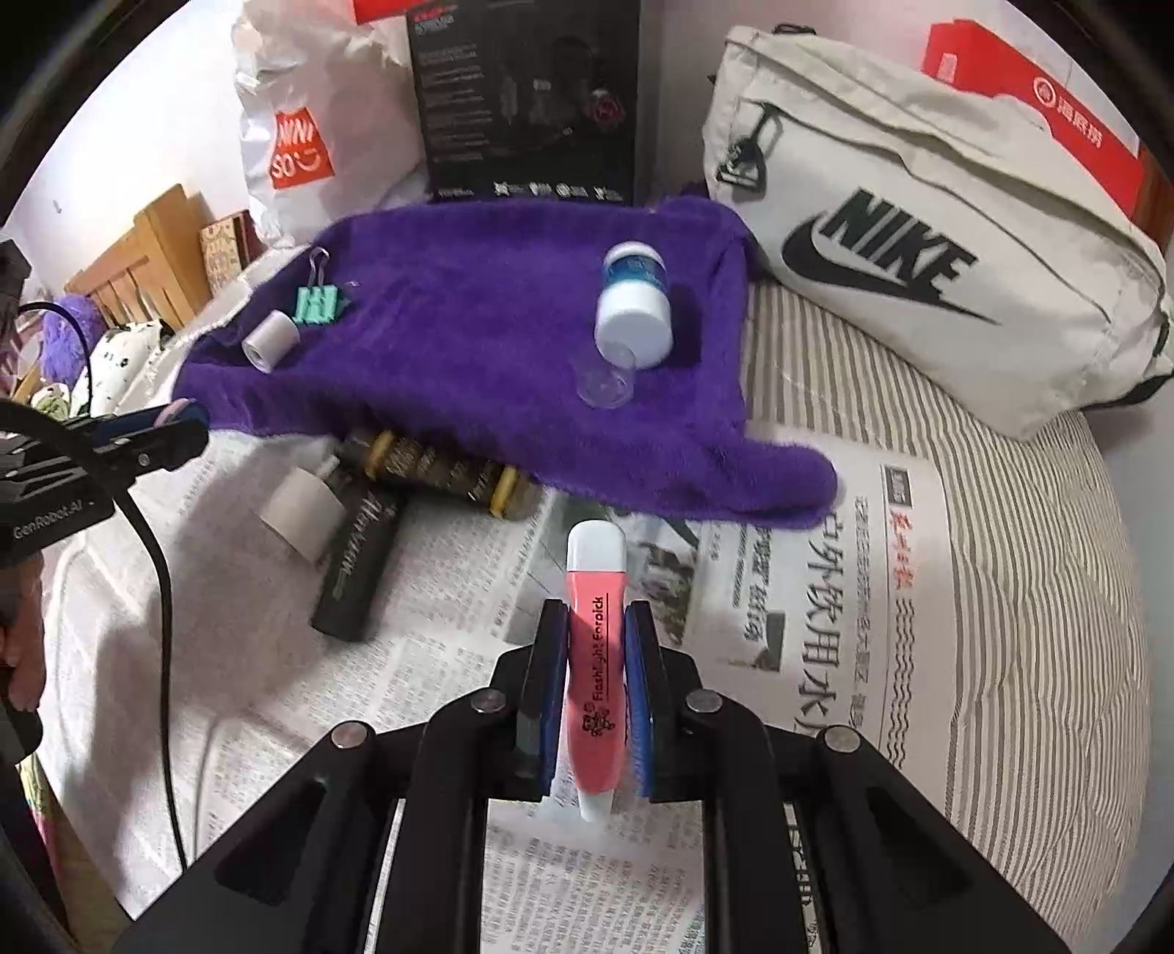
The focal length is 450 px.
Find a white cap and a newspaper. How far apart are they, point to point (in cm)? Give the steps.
White cap: pixel (596, 548), depth ~ 12.8 cm
Newspaper: pixel (263, 687), depth ~ 13.0 cm
Offset across the image ~ 14.4 cm
Depth offset = 13.0 - 12.8 = 0.2 cm
Distance = sqrt(offset across the image**2 + depth offset**2) = sqrt(14.4**2 + 0.2**2) = 14.4 cm
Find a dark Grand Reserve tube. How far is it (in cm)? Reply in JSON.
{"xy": [365, 541], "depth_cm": 15.8}
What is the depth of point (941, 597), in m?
0.144
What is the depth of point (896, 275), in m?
0.196
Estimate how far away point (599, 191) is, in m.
0.334
